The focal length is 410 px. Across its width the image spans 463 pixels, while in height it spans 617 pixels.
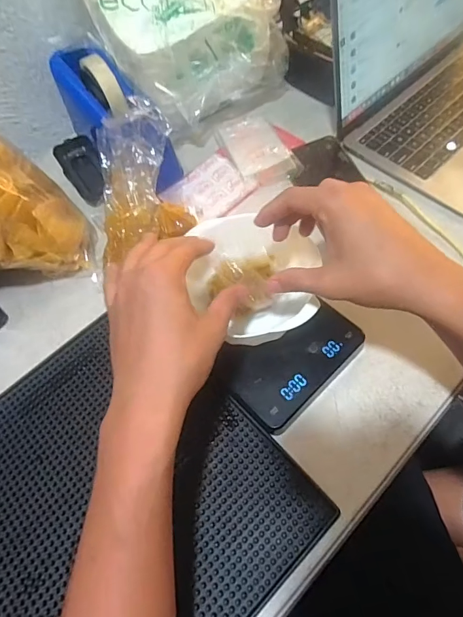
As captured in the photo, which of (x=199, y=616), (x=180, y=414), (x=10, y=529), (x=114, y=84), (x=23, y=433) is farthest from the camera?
(x=114, y=84)

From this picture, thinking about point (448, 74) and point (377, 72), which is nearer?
point (377, 72)

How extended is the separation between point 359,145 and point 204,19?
0.781 ft

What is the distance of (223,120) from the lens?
0.573m

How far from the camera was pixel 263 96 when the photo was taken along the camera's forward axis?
0.600 m

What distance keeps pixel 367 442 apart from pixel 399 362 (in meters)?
0.083

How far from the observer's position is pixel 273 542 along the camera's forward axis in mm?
328

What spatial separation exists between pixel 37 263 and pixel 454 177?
0.489m

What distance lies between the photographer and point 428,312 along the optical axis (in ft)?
0.863

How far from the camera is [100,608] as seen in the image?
0.227m

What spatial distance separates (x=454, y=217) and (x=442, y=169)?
0.227ft

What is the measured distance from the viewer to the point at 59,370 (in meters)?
0.423

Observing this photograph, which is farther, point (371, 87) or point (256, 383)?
point (371, 87)

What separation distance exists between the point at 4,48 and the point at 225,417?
0.518 m

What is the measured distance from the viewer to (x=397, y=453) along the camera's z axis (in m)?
0.347

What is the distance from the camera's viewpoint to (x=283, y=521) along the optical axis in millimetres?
334

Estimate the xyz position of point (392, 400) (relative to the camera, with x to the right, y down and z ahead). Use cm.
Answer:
(14.6, 8.3, 36.9)

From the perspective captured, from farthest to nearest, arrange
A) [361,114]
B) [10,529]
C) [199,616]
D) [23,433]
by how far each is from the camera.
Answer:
1. [361,114]
2. [23,433]
3. [10,529]
4. [199,616]

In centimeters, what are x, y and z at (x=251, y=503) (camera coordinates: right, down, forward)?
(1.7, 16.1, 34.3)

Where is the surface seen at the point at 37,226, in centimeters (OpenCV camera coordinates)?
(-19.7, -8.4, 41.8)

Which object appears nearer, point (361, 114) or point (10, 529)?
point (10, 529)

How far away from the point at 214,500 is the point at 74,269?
11.49 inches

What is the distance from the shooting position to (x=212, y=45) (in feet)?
1.642
